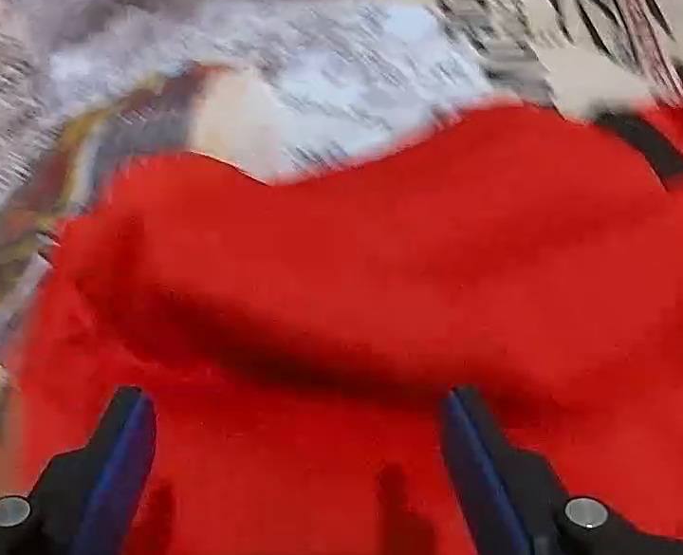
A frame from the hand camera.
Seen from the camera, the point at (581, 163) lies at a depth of 23 cm.
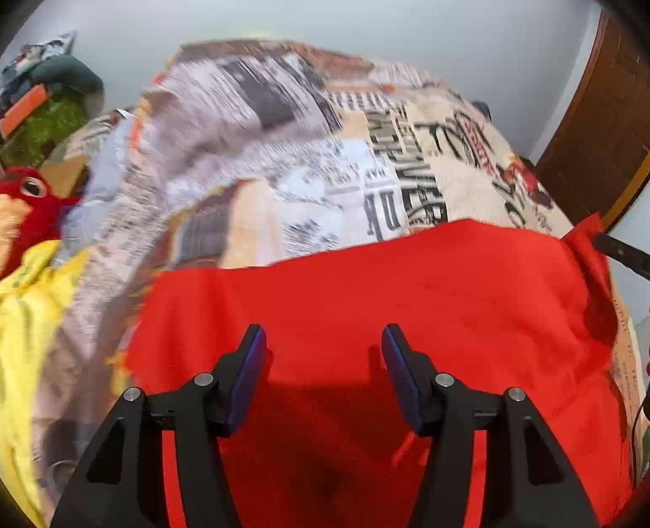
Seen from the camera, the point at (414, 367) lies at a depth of 8 cm.
